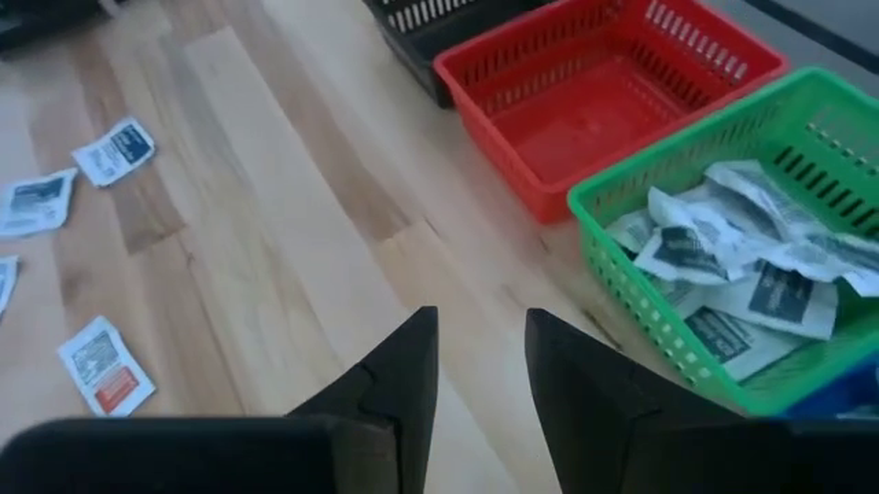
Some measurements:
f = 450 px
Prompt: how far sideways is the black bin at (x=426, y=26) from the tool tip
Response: Left 2.2 cm

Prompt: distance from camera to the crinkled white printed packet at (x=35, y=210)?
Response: 30.6 cm

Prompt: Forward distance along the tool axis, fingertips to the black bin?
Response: 28.9 cm

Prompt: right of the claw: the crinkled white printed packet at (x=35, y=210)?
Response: No

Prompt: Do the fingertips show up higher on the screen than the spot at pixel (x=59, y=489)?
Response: Yes

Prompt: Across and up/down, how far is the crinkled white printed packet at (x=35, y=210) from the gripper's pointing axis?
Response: Left 29.2 cm and down 2.7 cm

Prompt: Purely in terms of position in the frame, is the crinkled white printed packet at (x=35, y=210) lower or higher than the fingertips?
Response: Higher

